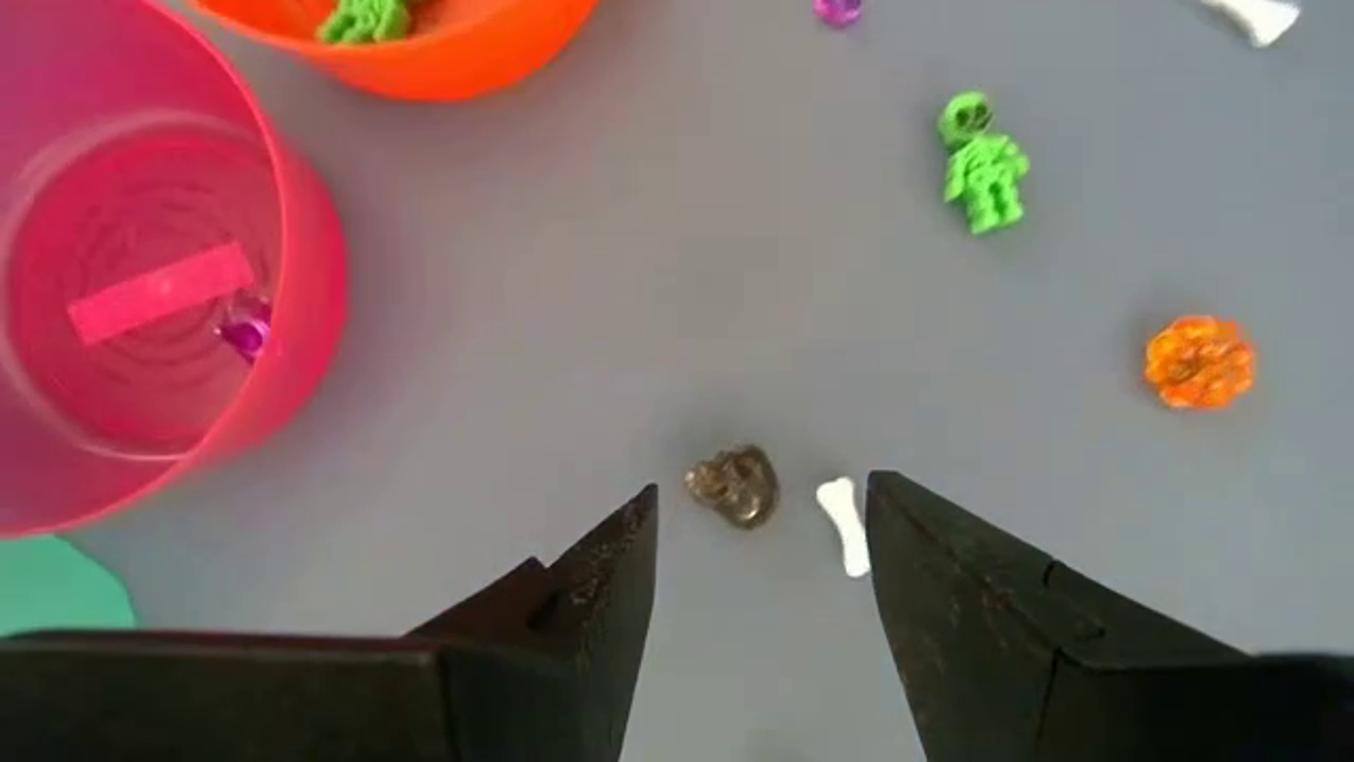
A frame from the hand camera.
From the viewpoint of someone looking back toward the camera, is the purple trinket at 246,331 on their right or left?
Right.
Hauling the purple trinket at 246,331 over to the white bone, which side of the purple trinket at 246,331 is the leading side, left or right?
Right.
To keep the green skeleton in the shot while discarding one half, left or right, which half goes?
Left.
From the camera's view, which side of the white bone should you push, left or right, to slide it away from the orange pumpkin?
Right.
Taking the top-left corner as the origin, which would have the minimum y pixel coordinate, the green skeleton or the purple trinket at 246,331?
The green skeleton.
If this photo were mirrored top-to-bottom, would the dark skull trinket at 737,487 appear on the right or left of the orange pumpkin?
Left.
